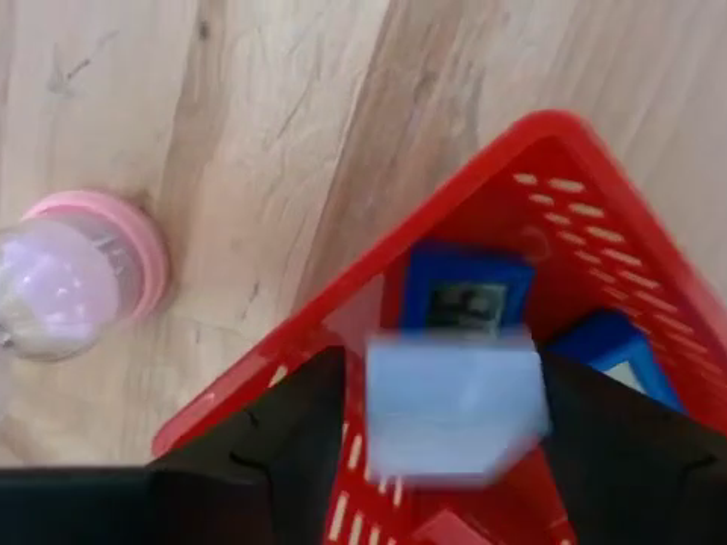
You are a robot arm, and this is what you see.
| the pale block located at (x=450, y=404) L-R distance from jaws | right: 0.001 m |
